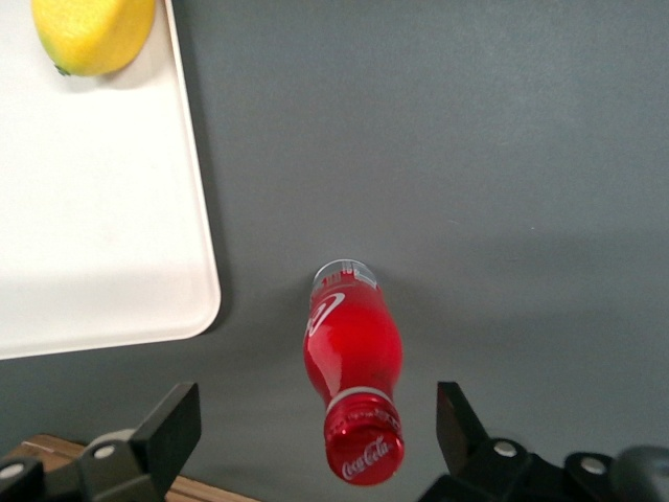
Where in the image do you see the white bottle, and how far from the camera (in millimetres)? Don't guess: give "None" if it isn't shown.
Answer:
None
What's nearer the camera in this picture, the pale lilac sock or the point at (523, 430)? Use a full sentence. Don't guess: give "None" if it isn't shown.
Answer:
None
Please tell me the depth of the coke bottle as seen from the camera. Use a full sentence. Don't guess: give "None" if it isn't shown.
Answer:
In this image, the depth of the coke bottle is roughly 155 mm.
